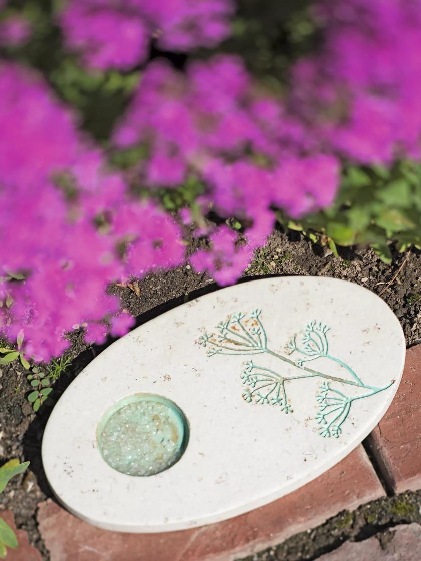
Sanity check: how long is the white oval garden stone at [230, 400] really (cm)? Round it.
26 cm.
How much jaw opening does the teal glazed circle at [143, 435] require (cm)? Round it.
6 cm.
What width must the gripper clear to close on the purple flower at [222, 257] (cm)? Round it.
4 cm.
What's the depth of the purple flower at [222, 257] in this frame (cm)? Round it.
68 cm.
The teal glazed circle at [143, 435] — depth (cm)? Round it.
59 cm.
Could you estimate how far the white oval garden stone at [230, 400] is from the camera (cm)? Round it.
60 cm.
